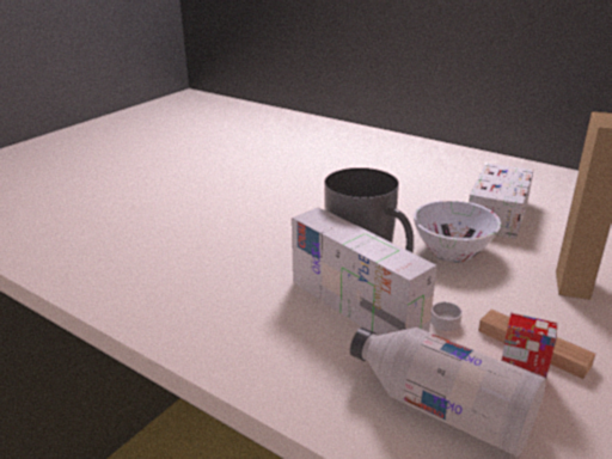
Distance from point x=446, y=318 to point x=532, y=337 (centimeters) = 12.7
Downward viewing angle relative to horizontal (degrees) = 29
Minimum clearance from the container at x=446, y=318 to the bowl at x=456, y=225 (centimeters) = 9.2
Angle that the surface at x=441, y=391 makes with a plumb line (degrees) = 26
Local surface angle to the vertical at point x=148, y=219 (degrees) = 90
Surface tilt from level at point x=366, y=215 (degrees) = 89
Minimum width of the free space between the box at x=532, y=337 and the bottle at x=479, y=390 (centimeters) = 3.2
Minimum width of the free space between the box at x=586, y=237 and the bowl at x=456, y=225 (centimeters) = 7.5
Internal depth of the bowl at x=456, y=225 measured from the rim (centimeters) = 4.5
